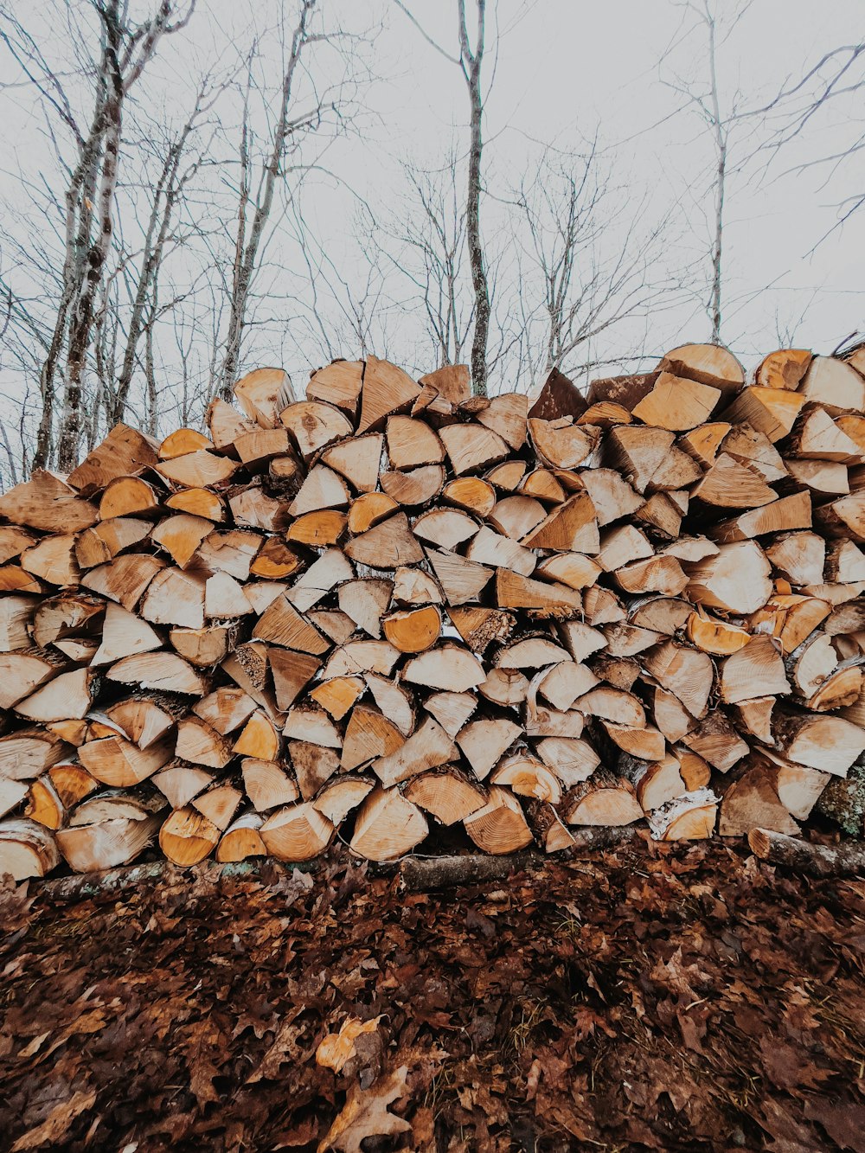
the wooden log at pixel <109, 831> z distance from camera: 103.4 centimeters
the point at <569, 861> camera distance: 106.0 centimeters
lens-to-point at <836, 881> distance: 100.5 centimeters
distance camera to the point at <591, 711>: 105.7 centimeters
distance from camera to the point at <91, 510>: 102.1 centimeters
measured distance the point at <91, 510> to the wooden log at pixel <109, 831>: 59.2 centimeters
